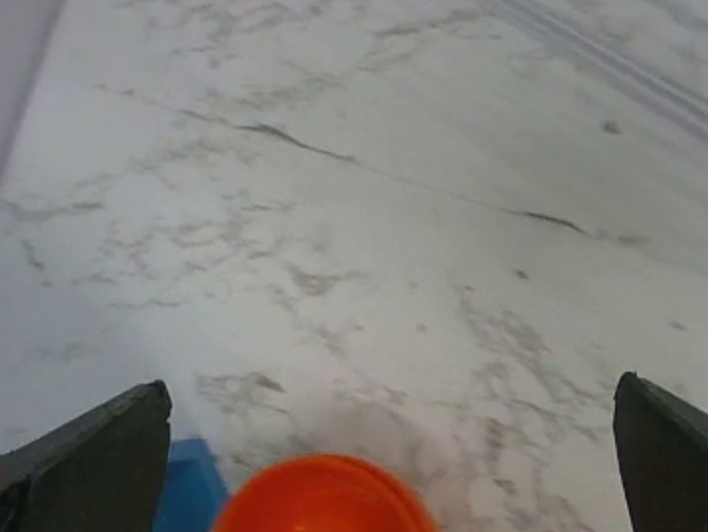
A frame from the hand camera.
What is the true 3D distance from the spot at pixel <633, 232> to the spot at pixel <117, 517>?
Roughly 30.2 cm in a straight line.
depth of the spot at pixel <117, 517>
Approximately 12.2 cm.
Please report the distance between the lens and the spot at pixel <467, 396>.
It's about 39.1 cm away.
What's the camera's distance to the spot at pixel <153, 258>?
Depth: 49.7 cm.
Is the spot at pixel <380, 382> in excess of 28 cm from the lens?
Yes.
Give me the depth of the spot at pixel <105, 178>.
52.5 cm.
What's the distance between the spot at pixel <380, 382> and the spot at pixel <105, 178>?
Approximately 24.2 cm.
Looking at this photo, what's the depth of the spot at pixel <633, 232>?
36.5 cm, roughly.
